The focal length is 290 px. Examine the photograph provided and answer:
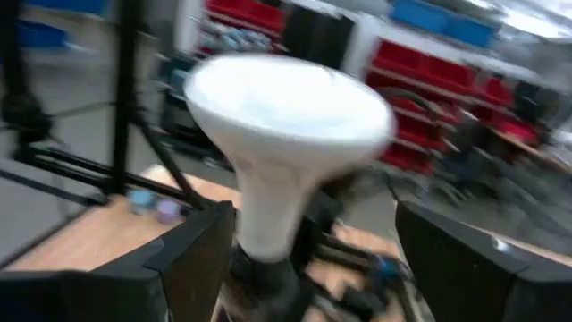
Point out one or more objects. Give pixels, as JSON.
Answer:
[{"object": "lightbulb", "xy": [286, 125]}]

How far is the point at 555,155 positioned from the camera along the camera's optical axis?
2.562 metres

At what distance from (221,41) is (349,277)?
223.7 cm

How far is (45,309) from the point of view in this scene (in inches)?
1.36

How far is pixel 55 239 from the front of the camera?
1.788ft

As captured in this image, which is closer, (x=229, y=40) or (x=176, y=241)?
(x=176, y=241)

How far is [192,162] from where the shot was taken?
8.147ft

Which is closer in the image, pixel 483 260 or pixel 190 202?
pixel 483 260

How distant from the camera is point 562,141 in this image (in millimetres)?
2520

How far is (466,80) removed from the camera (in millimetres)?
3055

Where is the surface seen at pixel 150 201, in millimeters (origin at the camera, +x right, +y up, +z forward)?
(-323, -92, 675)

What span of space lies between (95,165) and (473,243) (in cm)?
87.3

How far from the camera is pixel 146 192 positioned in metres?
0.688

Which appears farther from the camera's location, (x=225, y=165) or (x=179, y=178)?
(x=225, y=165)

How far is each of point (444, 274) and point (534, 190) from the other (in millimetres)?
3744

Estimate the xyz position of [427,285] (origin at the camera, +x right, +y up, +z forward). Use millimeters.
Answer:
(42, -37, 85)

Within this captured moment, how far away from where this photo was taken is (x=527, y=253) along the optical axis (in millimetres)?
67

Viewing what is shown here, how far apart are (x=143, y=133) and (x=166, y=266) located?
65.0cm
